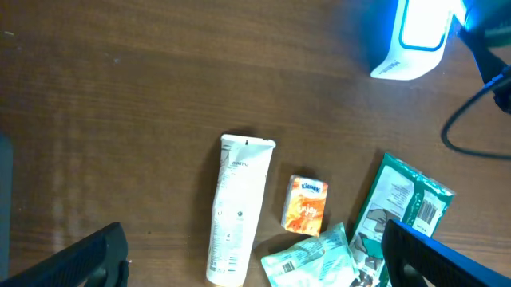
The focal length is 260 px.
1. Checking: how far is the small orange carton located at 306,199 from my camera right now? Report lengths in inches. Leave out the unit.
14.0
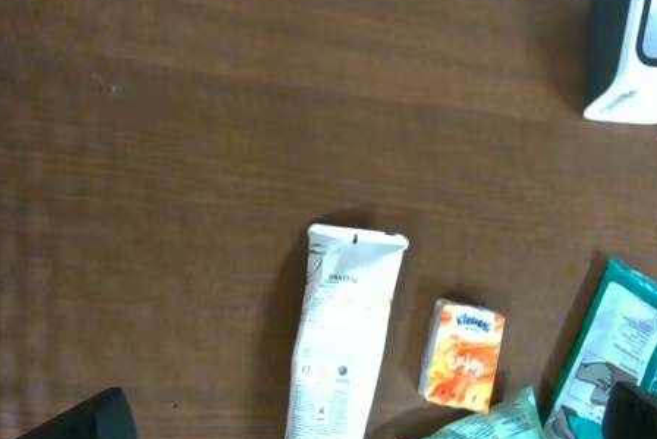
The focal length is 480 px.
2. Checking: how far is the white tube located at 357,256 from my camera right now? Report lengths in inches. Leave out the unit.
13.6
